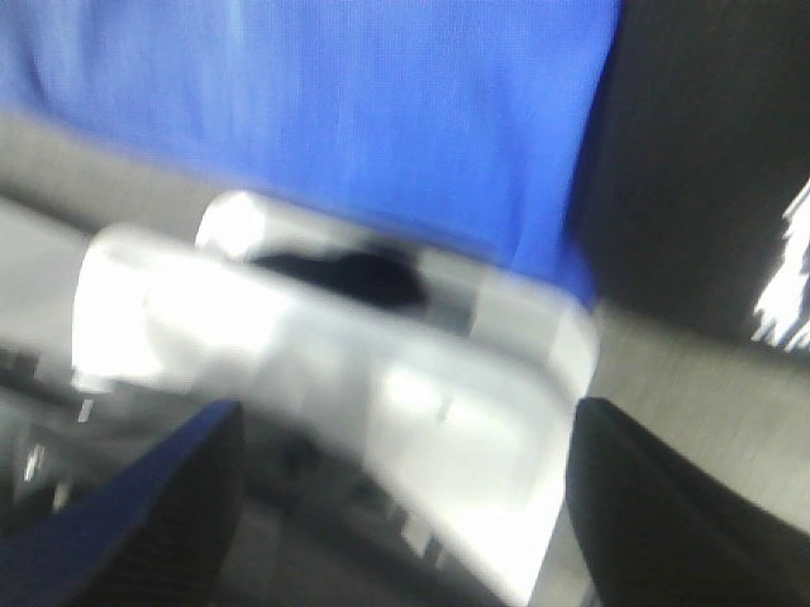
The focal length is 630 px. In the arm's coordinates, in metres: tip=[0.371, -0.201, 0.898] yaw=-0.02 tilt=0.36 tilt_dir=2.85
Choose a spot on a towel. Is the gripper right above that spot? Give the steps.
Towel: pixel (356, 114)
Spot straight below the gripper: (525, 265)
Error right in the image ≈ -0.074 m
Error up in the image ≈ 0.059 m
Image right, in the arm's axes = (cos(yaw), sin(yaw)) = (cos(-0.02), sin(-0.02)) = (1.000, -0.020)
Image up, in the arm's axes = (-sin(yaw), cos(yaw)) = (0.020, 1.000)
Move = error right · image right + error up · image up = -0.074 · (1.000, -0.020) + 0.059 · (0.020, 1.000) = (-0.073, 0.060) m
Goal = tip + move = (0.371, -0.201) + (-0.073, 0.060) = (0.298, -0.141) m
Length of the move = √((-0.073)² + 0.060²) = 0.094 m
Lined up (within 0.02 m)? 0.094 ≥ 0.02, so no
